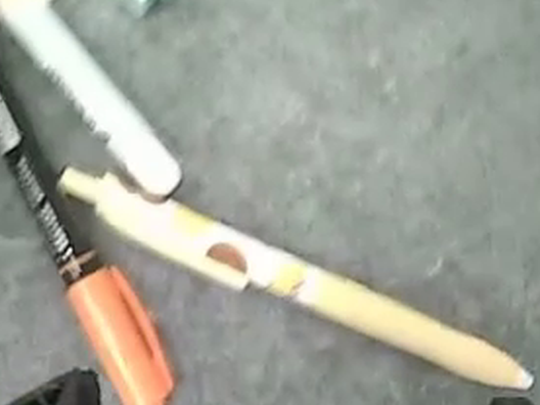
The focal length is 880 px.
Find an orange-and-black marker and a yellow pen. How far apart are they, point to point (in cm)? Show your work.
Orange-and-black marker: at (112, 315), depth ≈ 24.1 cm
Yellow pen: at (186, 237), depth ≈ 24.6 cm
Difference across the image ≈ 3.0 cm
Depth difference = 24.6 - 24.1 = 0.5 cm
Distance = sqrt(difference across the image^2 + depth difference^2) = sqrt(3.0^2 + 0.5^2) = 3.0 cm
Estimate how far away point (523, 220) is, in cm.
26.2
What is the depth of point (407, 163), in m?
0.261
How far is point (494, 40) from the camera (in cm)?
26.7
